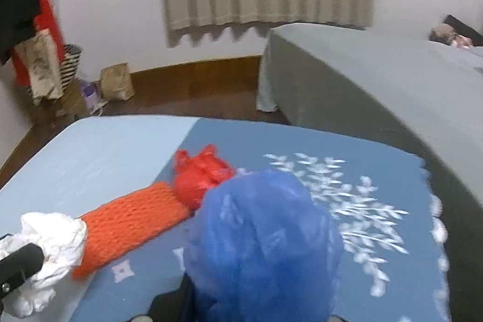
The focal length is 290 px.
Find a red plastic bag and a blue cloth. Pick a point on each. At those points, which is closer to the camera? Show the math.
Red plastic bag: at (202, 172), depth ≈ 26.5 cm
Blue cloth: at (373, 187), depth ≈ 29.6 cm
Comparison: 26.5 < 29.6
Answer: red plastic bag
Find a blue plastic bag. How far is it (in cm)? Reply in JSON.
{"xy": [261, 254], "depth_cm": 8.2}
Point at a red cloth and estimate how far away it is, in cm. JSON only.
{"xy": [44, 21], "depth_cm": 87.9}
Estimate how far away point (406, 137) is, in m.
0.558
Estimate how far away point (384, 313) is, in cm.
18.9
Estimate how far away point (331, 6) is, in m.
1.665
